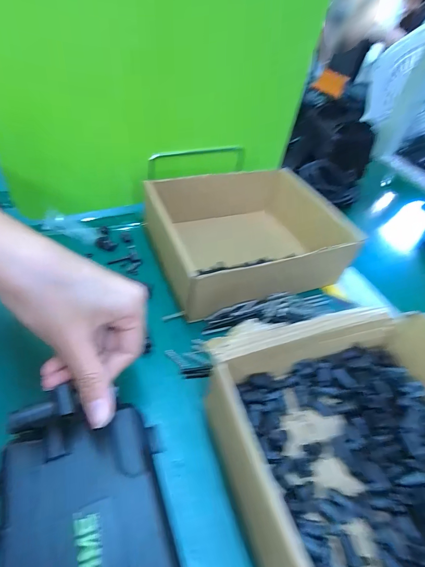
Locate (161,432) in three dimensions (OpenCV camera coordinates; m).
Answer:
(-0.041, 0.119, 0.240)

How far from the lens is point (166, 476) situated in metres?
0.221

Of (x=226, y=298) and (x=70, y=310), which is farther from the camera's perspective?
(x=226, y=298)

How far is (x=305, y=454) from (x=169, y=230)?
0.790 ft

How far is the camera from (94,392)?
18.7 cm

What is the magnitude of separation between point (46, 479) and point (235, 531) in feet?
0.418

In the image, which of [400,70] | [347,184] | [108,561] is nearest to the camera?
[108,561]

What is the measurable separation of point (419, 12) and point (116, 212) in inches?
49.96

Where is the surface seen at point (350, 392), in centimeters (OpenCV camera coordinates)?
(12.2, 9.6, 26.7)

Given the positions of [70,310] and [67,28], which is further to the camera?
[67,28]

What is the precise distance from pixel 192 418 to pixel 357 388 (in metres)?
0.147

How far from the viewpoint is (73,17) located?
31.9 centimetres

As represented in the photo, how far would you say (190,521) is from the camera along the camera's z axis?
0.671 feet

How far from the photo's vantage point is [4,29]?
14.11 inches

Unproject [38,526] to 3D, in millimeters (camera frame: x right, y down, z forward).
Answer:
(-100, 140, 174)

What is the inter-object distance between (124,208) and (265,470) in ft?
1.198

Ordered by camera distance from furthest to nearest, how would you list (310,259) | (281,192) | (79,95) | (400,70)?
(400,70) > (79,95) > (281,192) > (310,259)

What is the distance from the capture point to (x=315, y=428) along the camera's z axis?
25.5 centimetres

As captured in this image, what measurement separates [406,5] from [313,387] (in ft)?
4.465

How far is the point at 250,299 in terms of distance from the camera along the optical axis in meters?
0.326

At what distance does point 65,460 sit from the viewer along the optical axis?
191 millimetres

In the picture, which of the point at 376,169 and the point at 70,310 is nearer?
the point at 70,310

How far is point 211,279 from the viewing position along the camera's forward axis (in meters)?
0.272
